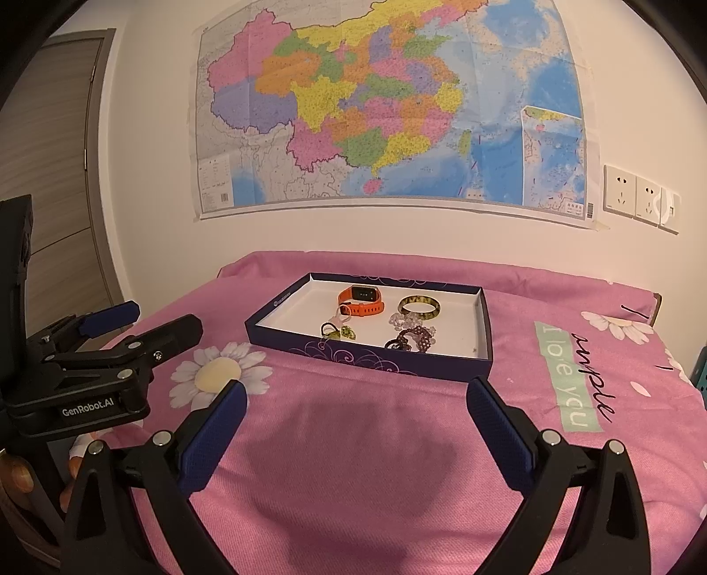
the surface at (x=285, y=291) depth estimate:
16.5 in
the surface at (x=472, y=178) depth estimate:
15.9 in
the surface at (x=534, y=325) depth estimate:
12.7 in
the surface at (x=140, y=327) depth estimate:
15.3 in
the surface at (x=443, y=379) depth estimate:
10.4 in
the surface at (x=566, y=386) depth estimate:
8.7 in
